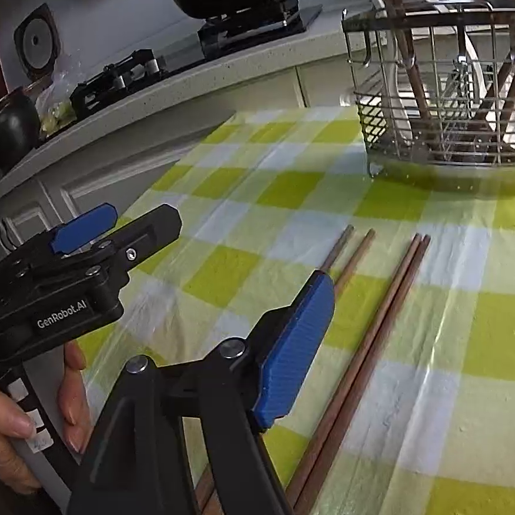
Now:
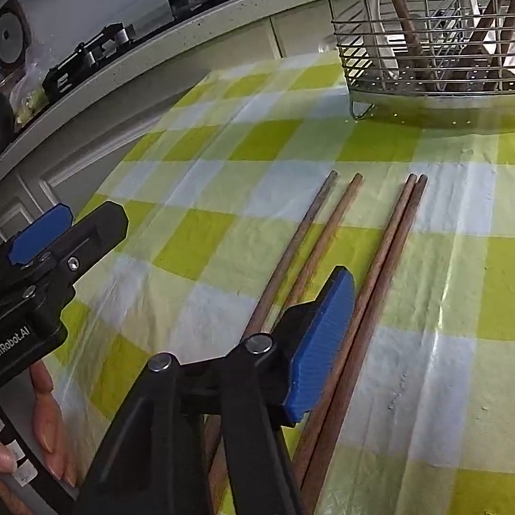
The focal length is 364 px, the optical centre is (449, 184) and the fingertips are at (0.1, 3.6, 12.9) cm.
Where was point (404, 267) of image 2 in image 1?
[406, 312]
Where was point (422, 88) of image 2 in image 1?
[431, 157]
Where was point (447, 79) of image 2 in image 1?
[453, 151]
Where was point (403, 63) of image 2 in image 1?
[415, 127]
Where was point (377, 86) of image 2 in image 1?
[392, 152]
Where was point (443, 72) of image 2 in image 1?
[450, 144]
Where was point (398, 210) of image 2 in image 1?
[404, 264]
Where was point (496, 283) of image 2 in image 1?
[481, 330]
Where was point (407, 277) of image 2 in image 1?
[408, 321]
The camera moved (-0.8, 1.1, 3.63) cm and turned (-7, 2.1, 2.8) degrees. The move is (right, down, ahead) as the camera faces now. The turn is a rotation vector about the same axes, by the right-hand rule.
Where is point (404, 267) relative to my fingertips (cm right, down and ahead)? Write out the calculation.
Match in image 1: (406, 312)
Lens distortion: small
Without the rotation = (406, 312) rotated by (7, -2.1, -2.8) degrees = (399, 267)
Shift in x = 399 - 404 = -5 px, too small to triangulate
Estimated depth ≈ 17.9 cm
Right of the camera = (x - centre x) · depth / focal length = (404 - 449) · 17.9 / 364 = -2.2 cm
Down from the camera = (y - centre y) · depth / focal length = (267 - 184) · 17.9 / 364 = 4.1 cm
Offset = (right, down, depth) - fingertips = (-2.2, 4.1, 17.9) - (0.1, 3.6, 12.9) = (-2.3, 0.5, 5.0) cm
Between the fingers? no
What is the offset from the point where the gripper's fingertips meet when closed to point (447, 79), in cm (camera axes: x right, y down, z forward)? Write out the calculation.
Match in image 1: (453, 151)
Lens distortion: too large to triangulate
Estimated depth ≈ 24.3 cm
Right of the camera ≈ -0.1 cm
Down from the camera ≈ -7.2 cm
Offset = (right, down, depth) - fingertips = (-0.1, -7.2, 24.3) - (0.1, 3.6, 12.9) = (-0.2, -10.8, 11.4) cm
Between the fingers? no
